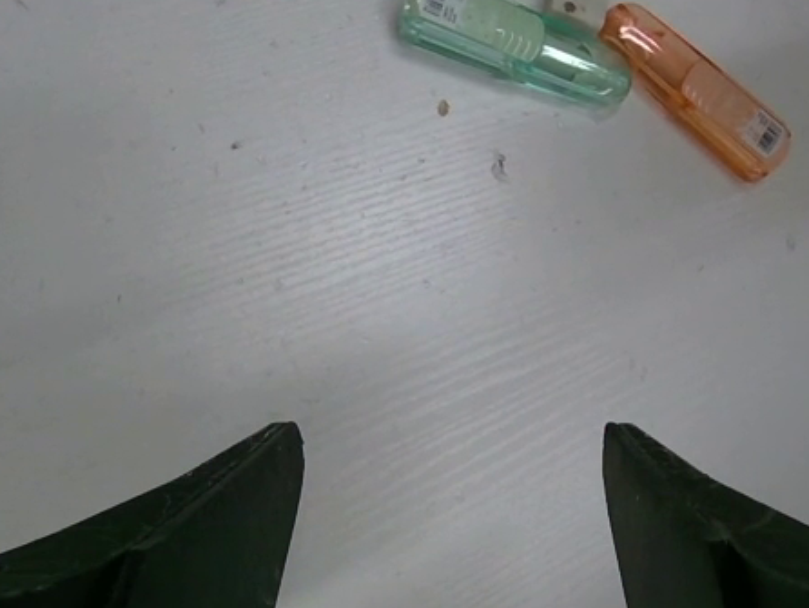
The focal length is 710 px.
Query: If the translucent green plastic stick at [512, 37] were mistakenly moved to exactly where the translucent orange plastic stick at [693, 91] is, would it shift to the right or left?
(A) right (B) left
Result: A
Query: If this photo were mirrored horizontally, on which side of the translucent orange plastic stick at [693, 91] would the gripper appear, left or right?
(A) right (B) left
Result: A
